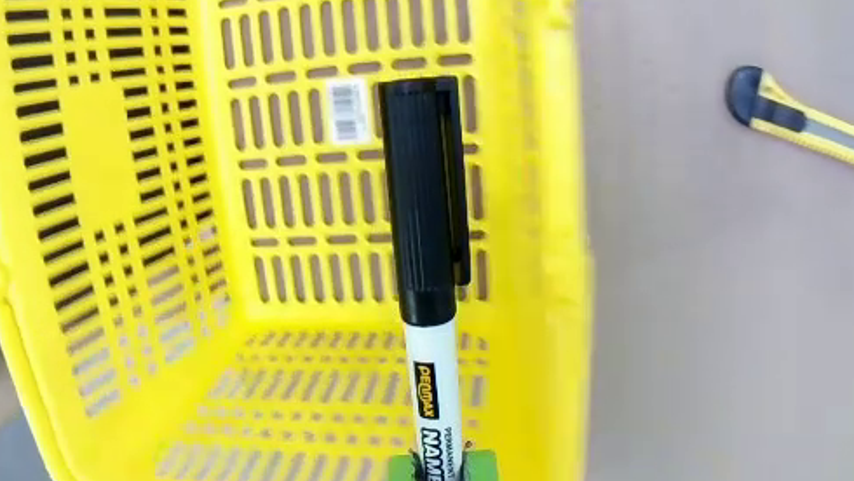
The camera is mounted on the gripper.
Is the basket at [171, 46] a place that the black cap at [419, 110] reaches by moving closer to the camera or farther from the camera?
Farther
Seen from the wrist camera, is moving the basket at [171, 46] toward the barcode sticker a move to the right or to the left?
Right
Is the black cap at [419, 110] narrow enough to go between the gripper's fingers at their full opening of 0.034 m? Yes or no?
Yes
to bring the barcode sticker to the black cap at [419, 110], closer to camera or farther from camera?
Closer
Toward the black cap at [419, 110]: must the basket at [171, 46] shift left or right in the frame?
Right
